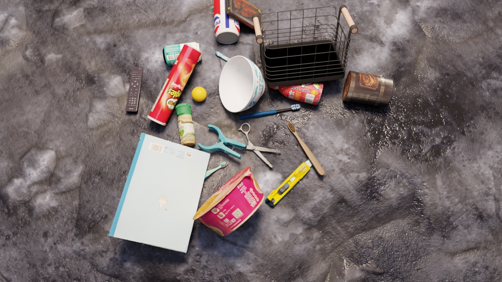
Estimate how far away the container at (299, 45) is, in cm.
92.2
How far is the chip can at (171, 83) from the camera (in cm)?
94.4
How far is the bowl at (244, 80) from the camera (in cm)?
94.3
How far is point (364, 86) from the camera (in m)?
0.915
